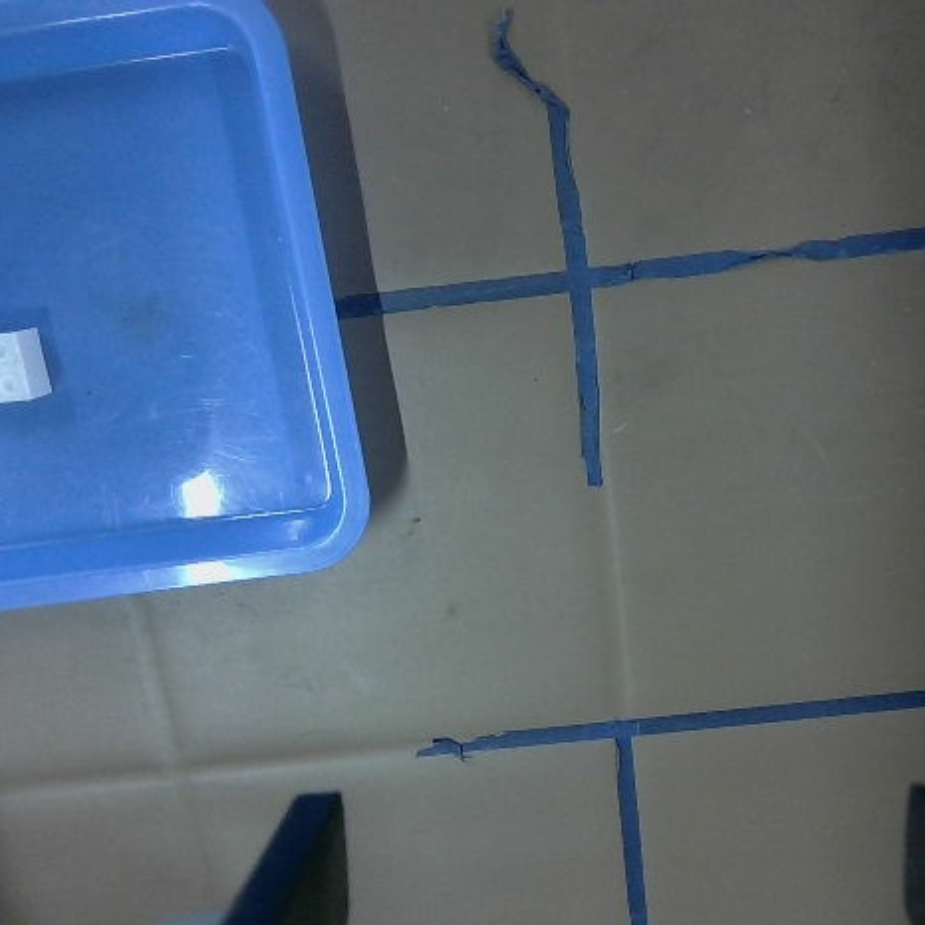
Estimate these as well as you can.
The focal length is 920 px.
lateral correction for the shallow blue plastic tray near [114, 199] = left
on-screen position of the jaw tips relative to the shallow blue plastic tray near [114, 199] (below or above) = below
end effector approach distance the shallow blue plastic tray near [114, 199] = 286mm
